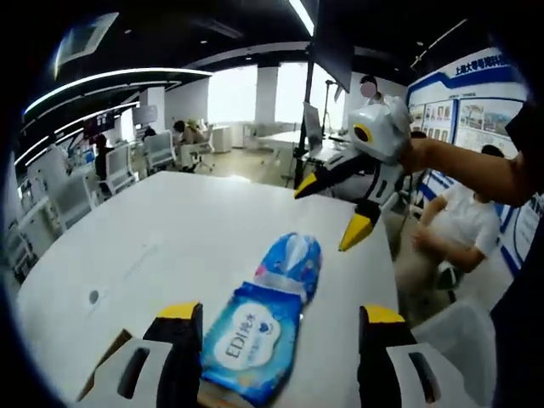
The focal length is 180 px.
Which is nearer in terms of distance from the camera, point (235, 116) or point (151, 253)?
point (151, 253)

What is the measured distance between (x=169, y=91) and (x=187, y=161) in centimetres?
386.5

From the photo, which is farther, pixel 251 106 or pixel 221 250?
pixel 251 106

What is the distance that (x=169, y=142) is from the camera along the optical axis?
90.92 inches

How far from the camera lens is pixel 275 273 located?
29.0 centimetres

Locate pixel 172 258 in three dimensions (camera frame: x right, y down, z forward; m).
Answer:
(-0.251, 0.083, 0.353)

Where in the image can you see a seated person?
(463, 229)

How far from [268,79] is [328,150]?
3.978 metres

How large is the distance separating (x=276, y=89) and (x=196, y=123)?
206.8 centimetres

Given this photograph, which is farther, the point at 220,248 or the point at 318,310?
the point at 220,248

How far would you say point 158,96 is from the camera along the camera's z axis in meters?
3.385

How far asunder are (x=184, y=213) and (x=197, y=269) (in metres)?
0.254

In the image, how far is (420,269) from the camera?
0.655 metres

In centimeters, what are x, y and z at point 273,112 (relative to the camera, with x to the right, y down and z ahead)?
(-19.7, -270.4, 381.1)

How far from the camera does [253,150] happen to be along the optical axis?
4.477 m

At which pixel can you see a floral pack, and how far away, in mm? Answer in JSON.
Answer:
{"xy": [291, 262], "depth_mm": 303}

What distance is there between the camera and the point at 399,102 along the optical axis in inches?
5.37

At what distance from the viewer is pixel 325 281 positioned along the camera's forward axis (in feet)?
1.107

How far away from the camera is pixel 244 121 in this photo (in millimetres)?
4085
